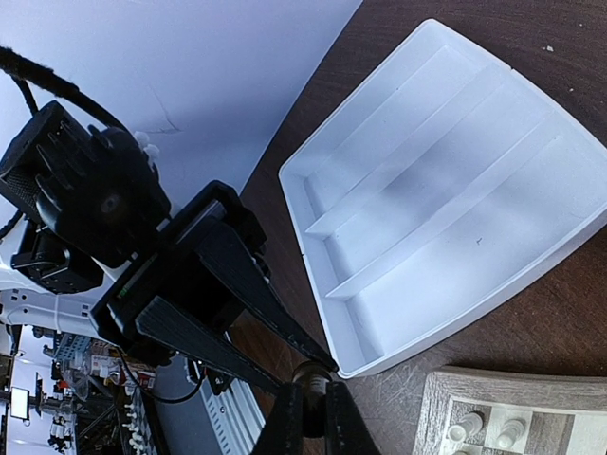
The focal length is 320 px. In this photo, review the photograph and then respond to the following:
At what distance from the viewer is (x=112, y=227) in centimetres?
9.2

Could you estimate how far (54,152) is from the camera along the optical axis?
0.069 meters

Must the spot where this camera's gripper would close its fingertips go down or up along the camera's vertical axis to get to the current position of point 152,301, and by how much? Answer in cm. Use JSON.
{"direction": "up", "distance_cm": 2.2}

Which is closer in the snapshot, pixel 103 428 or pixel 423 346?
pixel 423 346

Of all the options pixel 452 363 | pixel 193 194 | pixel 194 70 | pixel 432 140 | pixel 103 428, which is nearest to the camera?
pixel 452 363

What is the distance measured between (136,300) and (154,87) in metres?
0.457

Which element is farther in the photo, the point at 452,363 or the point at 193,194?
the point at 193,194

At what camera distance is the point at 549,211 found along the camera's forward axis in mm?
196

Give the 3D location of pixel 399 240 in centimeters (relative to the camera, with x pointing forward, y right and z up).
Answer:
(29.4, 8.6, -1.4)

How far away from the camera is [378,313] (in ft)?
0.947

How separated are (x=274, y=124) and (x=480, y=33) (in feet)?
1.324

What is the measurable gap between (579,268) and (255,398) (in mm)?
391

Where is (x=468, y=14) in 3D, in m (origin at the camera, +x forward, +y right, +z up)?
(0.296, 0.192, 0.253)

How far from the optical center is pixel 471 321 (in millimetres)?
216

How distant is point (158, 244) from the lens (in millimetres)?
145

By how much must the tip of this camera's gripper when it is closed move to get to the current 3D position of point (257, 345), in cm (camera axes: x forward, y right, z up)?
(31.9, -7.0, -10.8)

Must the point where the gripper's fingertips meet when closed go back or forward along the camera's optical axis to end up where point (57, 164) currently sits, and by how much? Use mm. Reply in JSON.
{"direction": "back", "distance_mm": 24}

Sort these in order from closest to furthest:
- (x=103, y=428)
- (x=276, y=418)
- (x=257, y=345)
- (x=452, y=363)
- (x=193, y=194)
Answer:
(x=276, y=418), (x=452, y=363), (x=257, y=345), (x=193, y=194), (x=103, y=428)

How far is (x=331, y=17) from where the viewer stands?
1.718 ft

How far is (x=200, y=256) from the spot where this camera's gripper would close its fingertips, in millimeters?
77

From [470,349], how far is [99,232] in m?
0.251

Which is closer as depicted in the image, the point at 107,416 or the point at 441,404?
the point at 441,404

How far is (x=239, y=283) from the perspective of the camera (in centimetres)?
13.2

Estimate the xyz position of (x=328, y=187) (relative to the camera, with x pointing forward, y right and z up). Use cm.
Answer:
(39.1, 2.5, 4.6)

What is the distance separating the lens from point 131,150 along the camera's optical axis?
0.265 ft

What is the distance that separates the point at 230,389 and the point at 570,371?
0.424 metres

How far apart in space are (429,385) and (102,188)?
238mm
